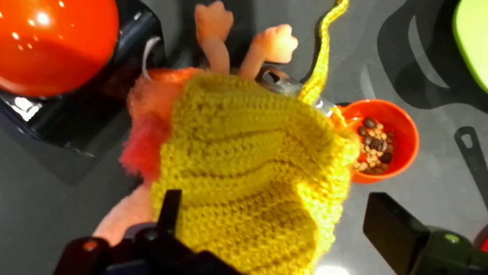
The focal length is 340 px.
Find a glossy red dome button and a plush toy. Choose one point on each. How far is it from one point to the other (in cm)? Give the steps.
Glossy red dome button: pixel (37, 43), depth ≈ 18.5 cm
Plush toy: pixel (232, 143), depth ≈ 19.4 cm
Gap across the image ≈ 11.8 cm
Depth gap = 19.4 - 18.5 = 0.9 cm
Straight-line distance = √(gap across the image² + depth gap²) = √(11.8² + 0.9²) = 11.8 cm
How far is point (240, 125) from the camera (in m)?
0.196
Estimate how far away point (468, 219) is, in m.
0.304
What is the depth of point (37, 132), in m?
0.209
